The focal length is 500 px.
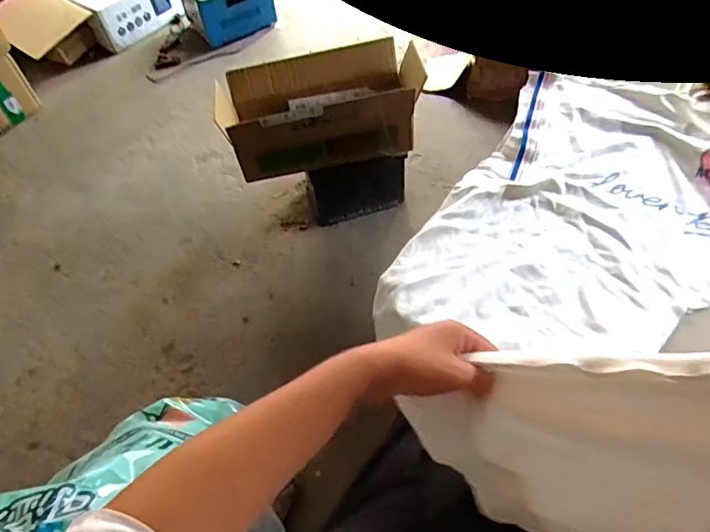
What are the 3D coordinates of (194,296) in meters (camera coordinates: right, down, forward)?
(-0.376, 0.071, 1.156)

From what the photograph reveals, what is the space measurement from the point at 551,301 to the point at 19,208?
1395 mm

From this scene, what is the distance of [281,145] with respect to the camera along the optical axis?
3.324ft

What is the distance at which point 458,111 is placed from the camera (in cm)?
145.5

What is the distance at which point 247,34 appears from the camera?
1.737 m

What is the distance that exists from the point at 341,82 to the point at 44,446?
1004 mm

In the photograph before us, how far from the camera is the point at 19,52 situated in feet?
4.839

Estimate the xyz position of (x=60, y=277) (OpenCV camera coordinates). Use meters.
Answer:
(-0.748, 0.030, 1.234)

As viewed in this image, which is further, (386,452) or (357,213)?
(357,213)

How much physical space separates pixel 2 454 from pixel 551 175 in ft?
3.824

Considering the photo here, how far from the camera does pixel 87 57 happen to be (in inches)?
65.37

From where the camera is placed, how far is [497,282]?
60.3 cm

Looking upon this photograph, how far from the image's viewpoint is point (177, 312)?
1.136 meters

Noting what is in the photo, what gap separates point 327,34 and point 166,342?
1.157 metres

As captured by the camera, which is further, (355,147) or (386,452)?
(355,147)

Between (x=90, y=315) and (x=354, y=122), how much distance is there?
2.377 feet

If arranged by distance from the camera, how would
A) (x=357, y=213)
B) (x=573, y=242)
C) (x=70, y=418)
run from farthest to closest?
(x=357, y=213), (x=70, y=418), (x=573, y=242)

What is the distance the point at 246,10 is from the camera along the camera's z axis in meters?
1.665

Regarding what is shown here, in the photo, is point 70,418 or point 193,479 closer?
point 193,479

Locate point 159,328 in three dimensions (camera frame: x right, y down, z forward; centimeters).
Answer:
(-44.7, 14.2, 111.9)

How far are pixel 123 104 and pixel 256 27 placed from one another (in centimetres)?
52.2

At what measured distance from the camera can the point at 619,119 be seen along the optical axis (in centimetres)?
74.3

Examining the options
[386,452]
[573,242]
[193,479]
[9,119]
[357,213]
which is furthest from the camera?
[9,119]
